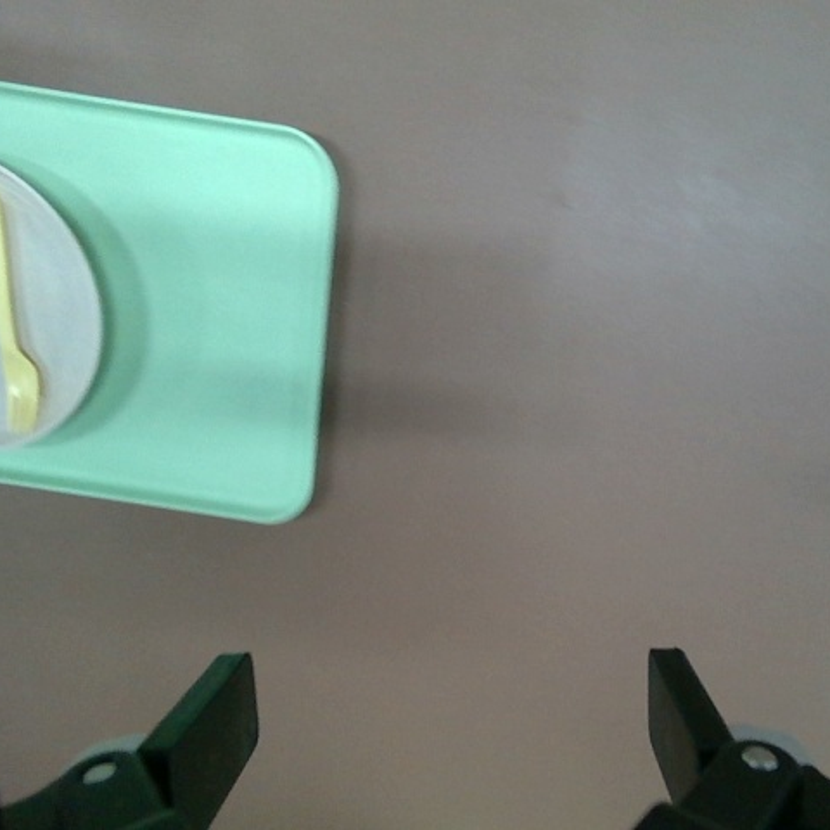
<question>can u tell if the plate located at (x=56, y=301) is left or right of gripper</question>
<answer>Left.</answer>
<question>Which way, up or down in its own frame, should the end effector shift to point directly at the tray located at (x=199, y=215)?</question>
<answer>Up.</answer>
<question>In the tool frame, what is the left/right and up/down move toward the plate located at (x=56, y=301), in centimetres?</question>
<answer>Left 28.2 centimetres; up 10.4 centimetres.</answer>
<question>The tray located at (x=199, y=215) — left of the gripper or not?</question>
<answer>Yes.</answer>
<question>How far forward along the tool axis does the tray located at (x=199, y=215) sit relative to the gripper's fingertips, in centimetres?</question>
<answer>28.7 centimetres.</answer>
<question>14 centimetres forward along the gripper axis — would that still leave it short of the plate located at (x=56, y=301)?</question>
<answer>Yes.</answer>
